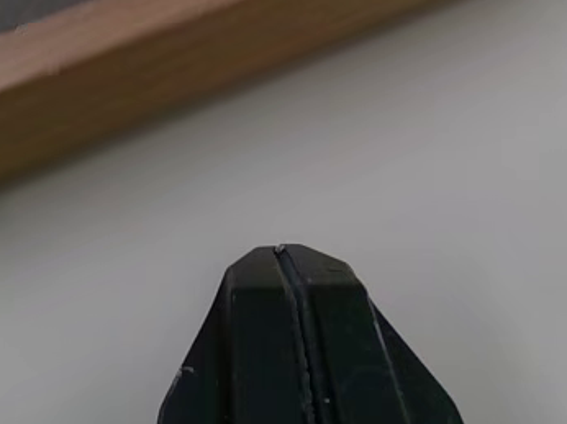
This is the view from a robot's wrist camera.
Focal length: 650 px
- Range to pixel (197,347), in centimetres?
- Pixel (197,347) appears at a camera distance of 7.4 cm.
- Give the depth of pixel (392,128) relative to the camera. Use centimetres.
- In this image, the depth of pixel (392,128) is roughly 12.7 cm.
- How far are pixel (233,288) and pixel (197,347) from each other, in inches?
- The segment joining pixel (233,288) and pixel (197,347) has a length of 0.3 in.
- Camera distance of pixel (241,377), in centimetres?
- Looking through the camera, pixel (241,377) is about 6.5 cm away.
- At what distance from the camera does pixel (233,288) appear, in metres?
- The depth of pixel (233,288) is 0.075 m.
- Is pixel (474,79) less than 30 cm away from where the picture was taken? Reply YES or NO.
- YES
